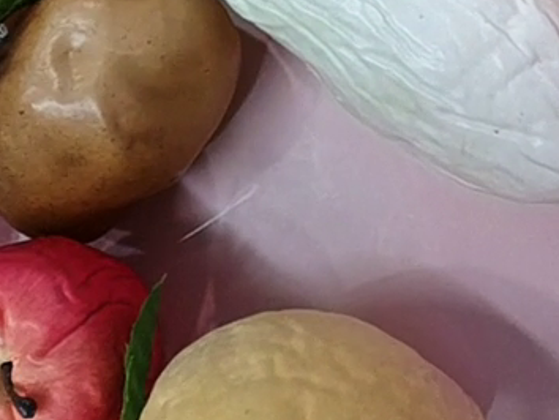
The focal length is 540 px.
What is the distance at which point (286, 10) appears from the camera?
0.343 feet

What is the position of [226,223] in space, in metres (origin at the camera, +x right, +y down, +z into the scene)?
(-0.015, 0.004, 0.156)

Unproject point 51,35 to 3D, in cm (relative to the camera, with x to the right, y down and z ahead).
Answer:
(-5.4, -4.1, 11.6)

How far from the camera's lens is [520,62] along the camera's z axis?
0.089 meters

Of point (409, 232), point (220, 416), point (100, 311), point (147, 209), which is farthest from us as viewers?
point (147, 209)

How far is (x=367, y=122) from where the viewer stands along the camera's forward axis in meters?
0.116

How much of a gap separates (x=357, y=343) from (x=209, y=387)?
2.9cm

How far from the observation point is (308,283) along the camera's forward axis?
14.7 cm

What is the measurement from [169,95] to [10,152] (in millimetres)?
43

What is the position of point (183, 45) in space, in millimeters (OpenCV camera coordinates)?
(-22, -38, 118)

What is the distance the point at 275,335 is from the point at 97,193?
5.9 cm

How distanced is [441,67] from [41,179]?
9.5 cm

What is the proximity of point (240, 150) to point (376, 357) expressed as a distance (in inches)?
3.05

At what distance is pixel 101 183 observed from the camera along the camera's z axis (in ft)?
0.417

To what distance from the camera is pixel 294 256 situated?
14.9cm

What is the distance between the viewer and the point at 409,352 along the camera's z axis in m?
0.107

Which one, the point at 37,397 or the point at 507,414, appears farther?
the point at 507,414

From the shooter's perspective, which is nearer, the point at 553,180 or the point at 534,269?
the point at 553,180

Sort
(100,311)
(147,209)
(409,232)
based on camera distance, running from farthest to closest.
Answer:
(147,209), (409,232), (100,311)

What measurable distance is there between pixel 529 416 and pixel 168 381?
0.312ft

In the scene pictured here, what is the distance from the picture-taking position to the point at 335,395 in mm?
89

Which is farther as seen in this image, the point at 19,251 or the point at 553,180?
the point at 19,251

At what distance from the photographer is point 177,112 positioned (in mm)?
124
